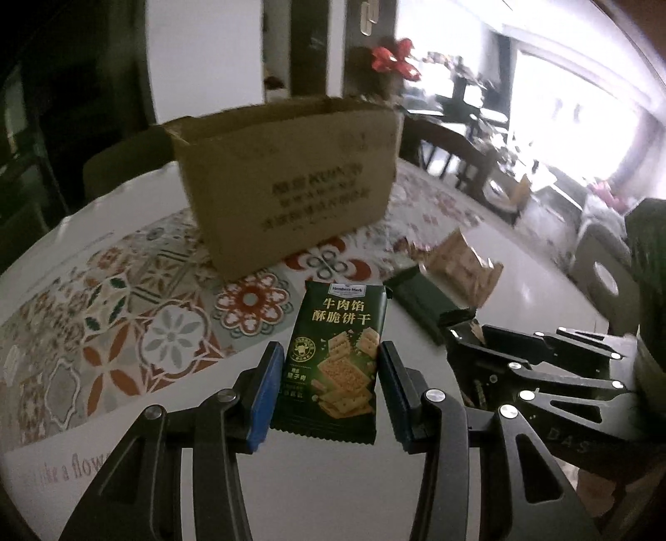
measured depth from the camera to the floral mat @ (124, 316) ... 222 mm
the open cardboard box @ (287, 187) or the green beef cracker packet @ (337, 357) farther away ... the open cardboard box
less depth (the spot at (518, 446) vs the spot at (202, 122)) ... the spot at (518, 446)
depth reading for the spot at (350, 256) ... 292 mm
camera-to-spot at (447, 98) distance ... 2629 mm
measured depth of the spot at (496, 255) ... 309 mm
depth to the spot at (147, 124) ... 850 mm
